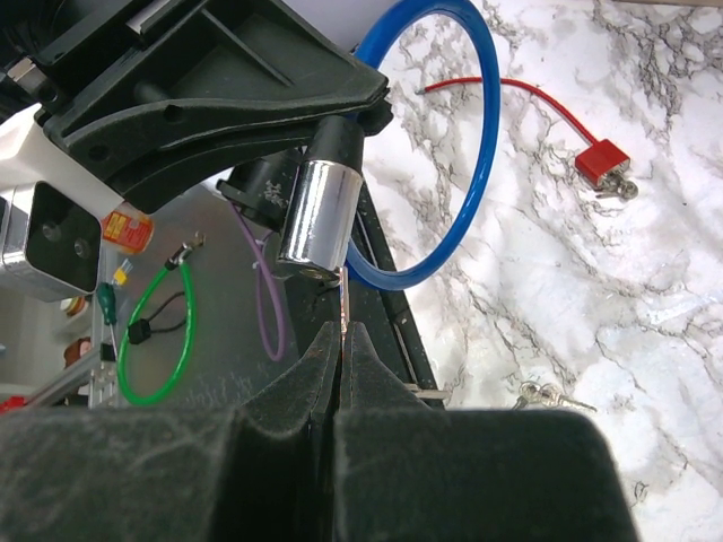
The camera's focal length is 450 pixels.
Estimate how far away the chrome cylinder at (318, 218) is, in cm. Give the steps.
Physical size: about 2.4 cm
Opposite edges: (288, 211), (351, 226)
Size in the image = sqrt((351 - 288)^2 + (226 - 211)^2) = 65 px
Distance from the camera = focal length * physical size / size in the image = 450 * 2.4 / 65 = 16.6 cm
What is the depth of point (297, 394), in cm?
8.5
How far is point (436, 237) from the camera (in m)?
0.480
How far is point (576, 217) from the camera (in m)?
0.404
